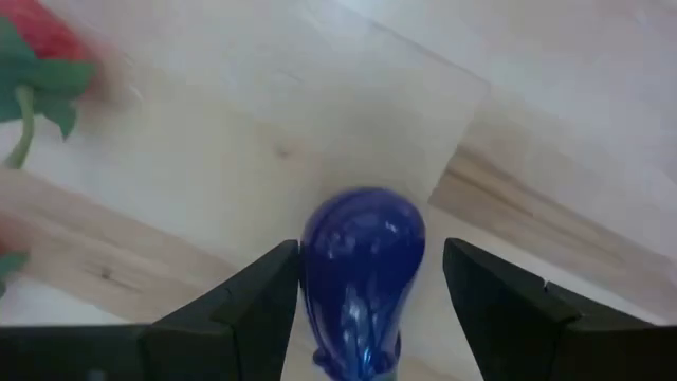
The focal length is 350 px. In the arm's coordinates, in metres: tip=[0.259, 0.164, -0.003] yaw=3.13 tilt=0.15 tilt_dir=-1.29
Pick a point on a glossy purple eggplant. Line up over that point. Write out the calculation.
Glossy purple eggplant: at (363, 242)
Spot straight below the gripper: (373, 251)
Gap right in the image: about -0.003 m
Gap up in the image: about 0.006 m
Image right, in the arm's axes = (cos(yaw), sin(yaw)) = (cos(3.13), sin(3.13)) = (-1.000, 0.012)
Image up, in the arm's axes = (-sin(yaw), cos(yaw)) = (-0.012, -1.000)
Move = gap right * image right + gap up * image up = -0.003 * (-1.000, 0.012) + 0.006 * (-0.012, -1.000) = (0.003, -0.006) m
Target = tip + move = (0.259, 0.164) + (0.003, -0.006) = (0.262, 0.158) m
Length of the move = sqrt(0.003^2 + (-0.006)^2) = 0.007 m
Lined up to begin with (within 0.02 m)? 0.007 < 0.02, so yes
